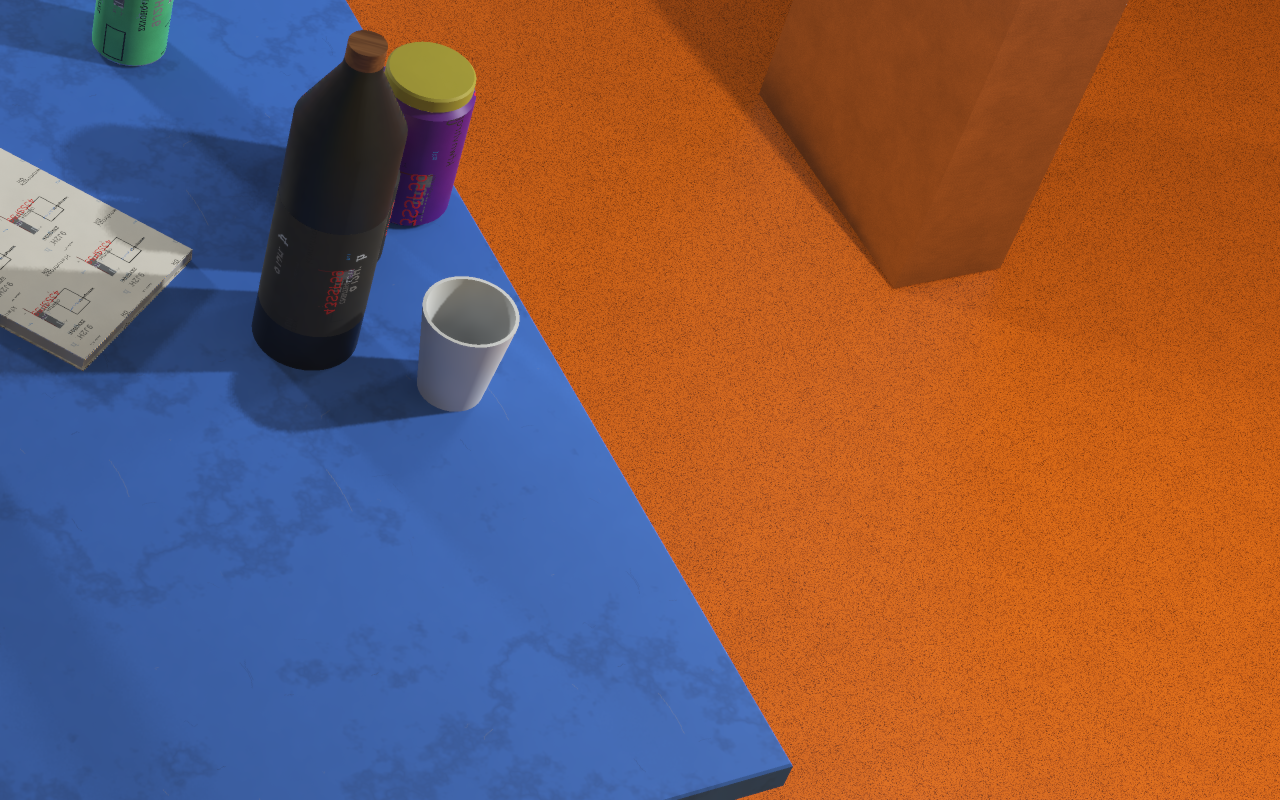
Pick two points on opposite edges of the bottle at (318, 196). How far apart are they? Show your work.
Physical size ≈ 8.6 cm
Opposite edges: (278, 188), (388, 210)
Size in the image = √((388 - 278)² + (210 - 188)²) = 112 px
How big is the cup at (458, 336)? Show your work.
Physical size ≈ 10.8 cm
Opposite edges: (427, 400), (486, 281)
Size in the image = √((486 - 427)² + (400 - 281)²) = 133 px
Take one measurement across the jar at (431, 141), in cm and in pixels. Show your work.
Physical size ≈ 15.7 cm
Opposite edges: (428, 42), (435, 219)
Size in the image = √((435 - 428)² + (219 - 42)²) = 177 px
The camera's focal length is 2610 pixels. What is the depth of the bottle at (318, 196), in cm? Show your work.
Distance = focal length × physical size / size in the image = 2610 × 8.6 / 112 = 200.4 cm
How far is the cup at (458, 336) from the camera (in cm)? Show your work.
Distance = focal length × physical size / size in the image = 2610 × 10.8 / 133 = 211.9 cm
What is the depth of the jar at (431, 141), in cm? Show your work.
Distance = focal length × physical size / size in the image = 2610 × 15.7 / 177 = 231.5 cm
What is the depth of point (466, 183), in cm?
341.1
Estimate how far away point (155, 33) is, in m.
2.300
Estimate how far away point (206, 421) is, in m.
2.061
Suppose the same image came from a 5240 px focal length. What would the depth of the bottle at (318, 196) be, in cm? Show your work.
Distance = focal length × physical size / size in the image = 5240 × 8.6 / 112 = 402.4 cm
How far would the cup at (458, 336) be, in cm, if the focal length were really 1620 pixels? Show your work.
Distance = focal length × physical size / size in the image = 1620 × 10.8 / 133 = 131.5 cm
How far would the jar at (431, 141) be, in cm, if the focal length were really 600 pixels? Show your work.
Distance = focal length × physical size / size in the image = 600 × 15.7 / 177 = 53.2 cm
